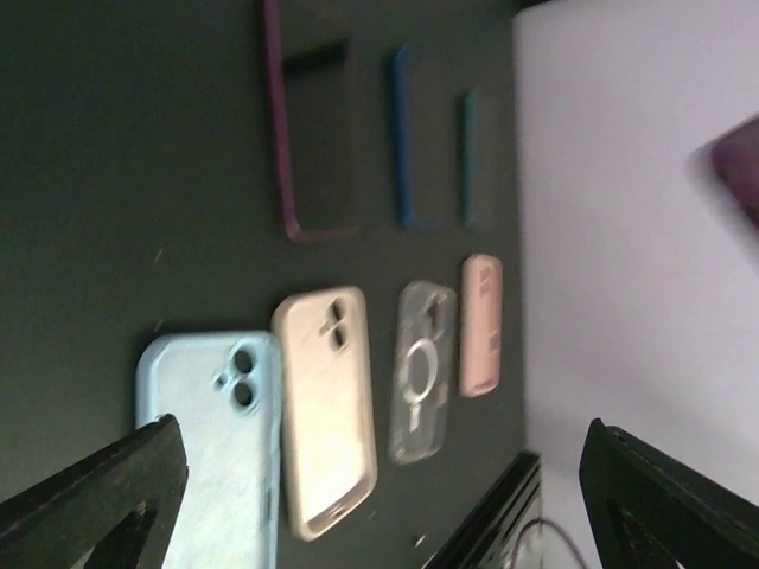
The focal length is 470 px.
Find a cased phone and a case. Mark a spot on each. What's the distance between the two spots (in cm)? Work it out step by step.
Cased phone: pixel (483, 279), depth ≈ 54.1 cm
Case: pixel (428, 305), depth ≈ 43.3 cm
Gap across the image ≈ 7.9 cm
Depth gap = 54.1 - 43.3 = 10.8 cm
Total distance = √(gap across the image² + depth gap²) = √(7.9² + 10.8²) = 13.4 cm
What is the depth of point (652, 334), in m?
0.647
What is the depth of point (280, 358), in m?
0.274
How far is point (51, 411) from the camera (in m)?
0.179
